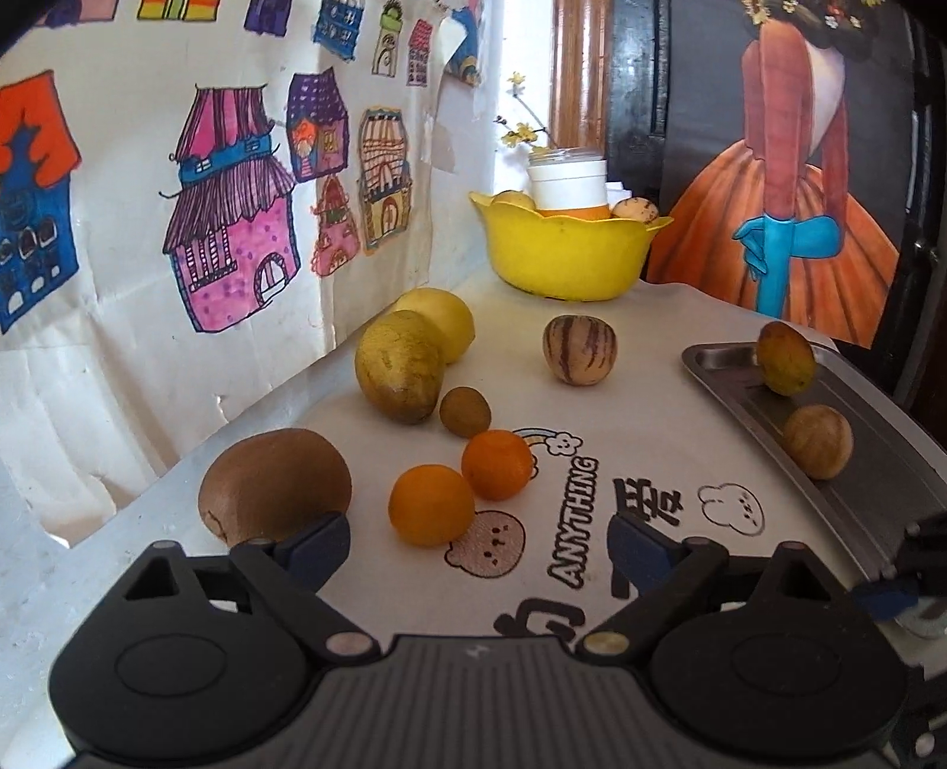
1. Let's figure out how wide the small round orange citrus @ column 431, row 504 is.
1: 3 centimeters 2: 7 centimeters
1
